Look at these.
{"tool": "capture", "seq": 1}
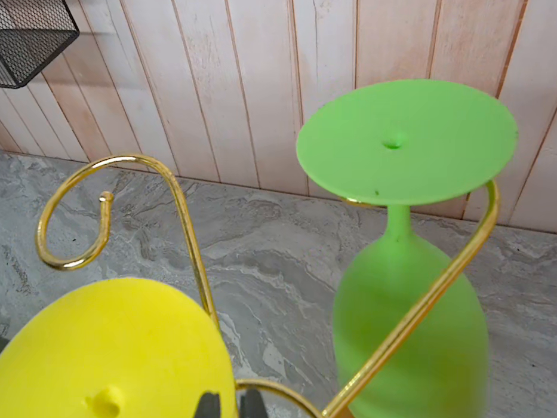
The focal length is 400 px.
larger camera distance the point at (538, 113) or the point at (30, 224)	point at (30, 224)
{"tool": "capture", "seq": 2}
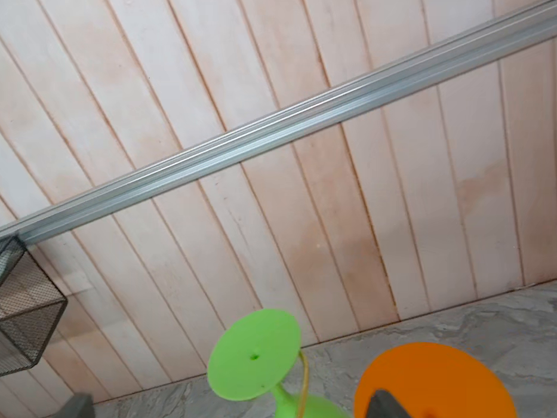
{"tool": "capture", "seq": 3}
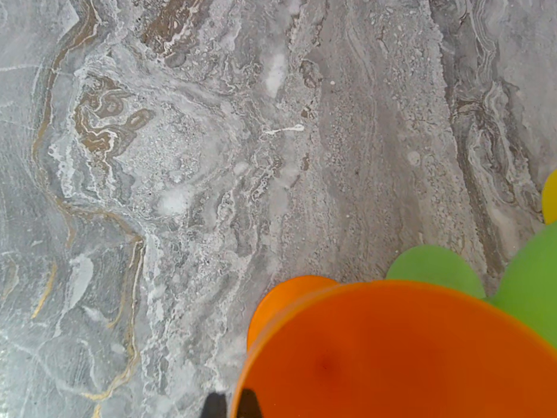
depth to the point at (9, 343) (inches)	8.0
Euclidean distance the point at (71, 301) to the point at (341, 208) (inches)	6.9
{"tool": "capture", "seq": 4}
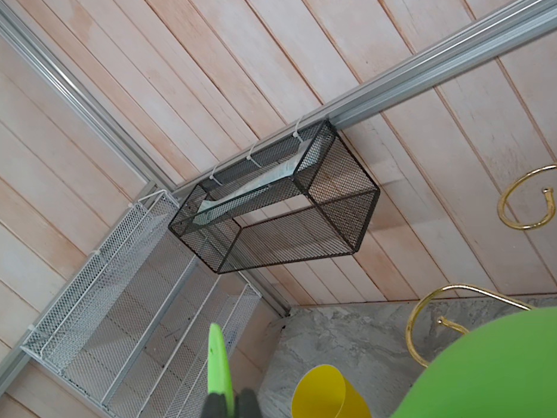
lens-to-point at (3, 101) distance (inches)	27.1
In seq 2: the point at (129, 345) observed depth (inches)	27.9
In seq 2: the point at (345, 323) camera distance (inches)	27.6
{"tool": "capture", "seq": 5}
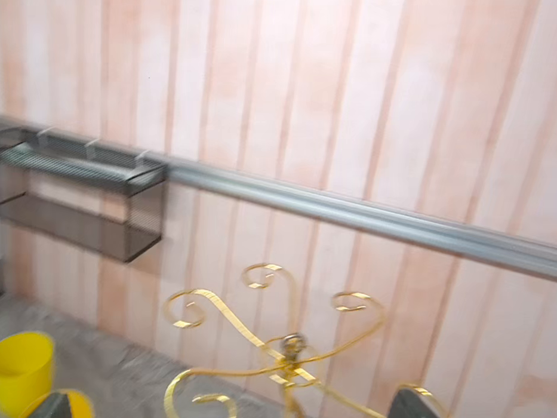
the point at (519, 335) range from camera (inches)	24.9
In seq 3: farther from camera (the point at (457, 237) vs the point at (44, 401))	point at (457, 237)
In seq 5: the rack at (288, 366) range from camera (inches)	14.6
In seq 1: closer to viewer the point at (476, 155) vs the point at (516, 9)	point at (476, 155)
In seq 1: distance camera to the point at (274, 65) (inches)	18.6
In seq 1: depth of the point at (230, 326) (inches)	18.8
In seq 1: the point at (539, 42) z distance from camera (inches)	15.1
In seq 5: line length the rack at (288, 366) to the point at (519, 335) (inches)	16.7
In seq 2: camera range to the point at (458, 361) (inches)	9.4
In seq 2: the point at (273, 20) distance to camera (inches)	17.8
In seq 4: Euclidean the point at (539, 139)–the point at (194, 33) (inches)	18.5
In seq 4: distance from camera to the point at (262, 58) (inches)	22.6
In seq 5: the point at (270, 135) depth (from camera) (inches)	25.6
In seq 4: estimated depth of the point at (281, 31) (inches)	21.0
